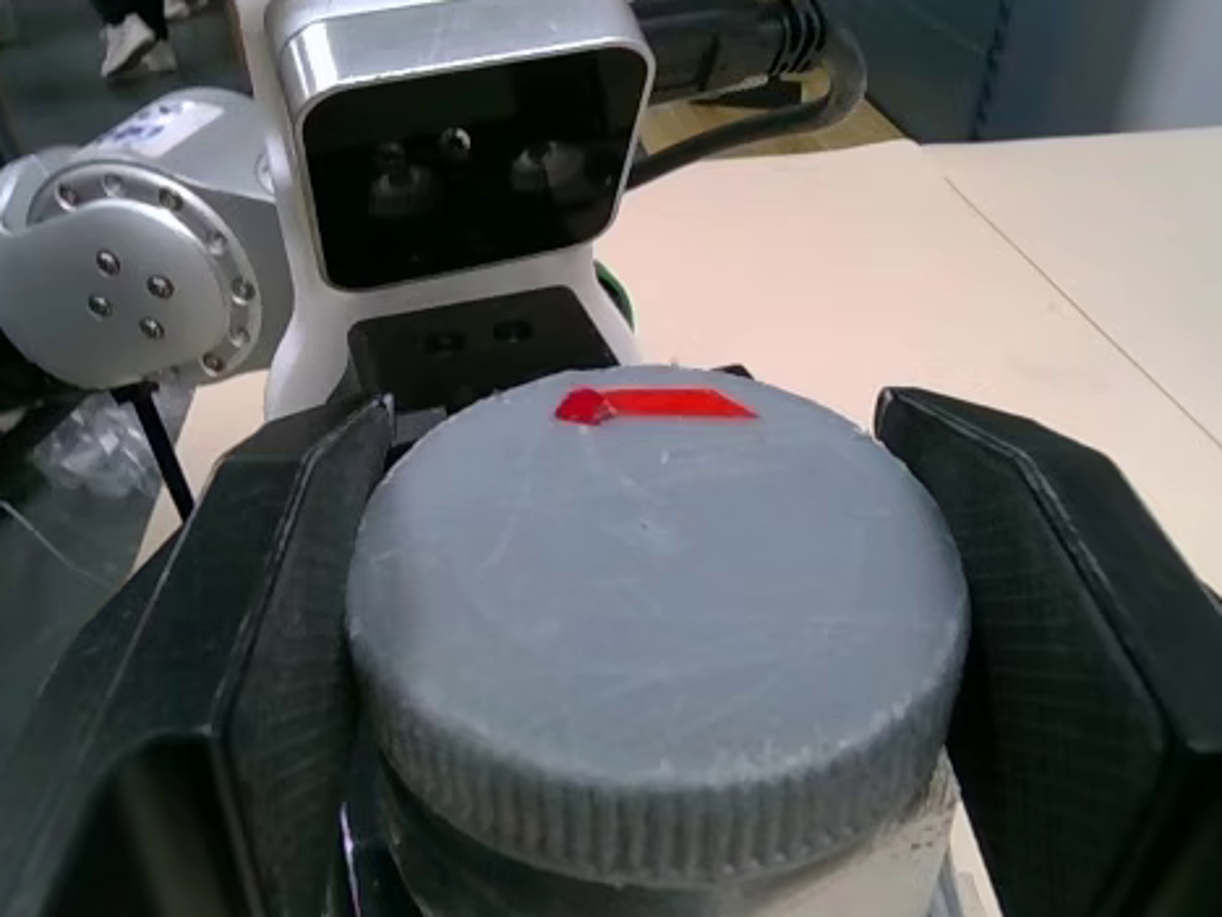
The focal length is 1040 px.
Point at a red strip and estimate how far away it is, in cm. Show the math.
Location: (586, 406)
Opposite edges: (560, 406), (745, 406)
Size in the image = 745 - 560 = 185 px
Actual size: about 1.7 cm
Depth = focal length * actual size / size in the image = 1040 * 1.7 / 185 = 9.6 cm
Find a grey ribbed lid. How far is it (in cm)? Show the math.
Location: (661, 651)
Opposite edges: (351, 627), (964, 627)
Size in the image = 964 - 351 = 613 px
Actual size: about 4.4 cm
Depth = focal length * actual size / size in the image = 1040 * 4.4 / 613 = 7.5 cm
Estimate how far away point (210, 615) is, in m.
0.065
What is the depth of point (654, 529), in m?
0.079
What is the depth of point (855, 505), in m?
0.082
